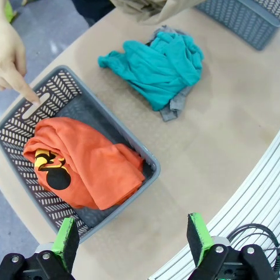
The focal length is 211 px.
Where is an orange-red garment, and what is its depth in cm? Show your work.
Position in the image: (84, 163)
Opposite edges: (63, 200), (101, 133)
Size in the image = √((101 - 63)² + (200 - 133)²) = 77 px
True size ≈ 15.8 cm
Depth = focal length × true size / size in the image = 211 × 15.8 / 77 = 43.3 cm
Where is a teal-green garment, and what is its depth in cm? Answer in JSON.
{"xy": [162, 65], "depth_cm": 44.9}
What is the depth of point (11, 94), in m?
1.589
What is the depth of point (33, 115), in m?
0.465
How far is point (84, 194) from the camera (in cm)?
40.6
